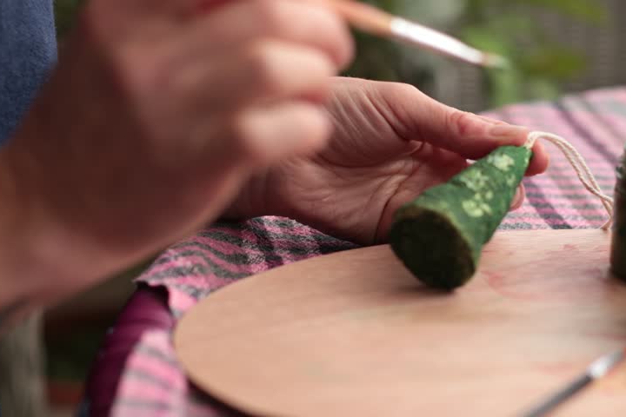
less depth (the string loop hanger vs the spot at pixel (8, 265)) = The spot at pixel (8, 265)
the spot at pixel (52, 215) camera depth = 0.420 meters
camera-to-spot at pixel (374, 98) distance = 0.569 meters
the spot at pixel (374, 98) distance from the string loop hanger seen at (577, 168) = 0.091 meters
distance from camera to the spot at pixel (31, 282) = 0.425 meters
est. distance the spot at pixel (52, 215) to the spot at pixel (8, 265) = 0.022 meters
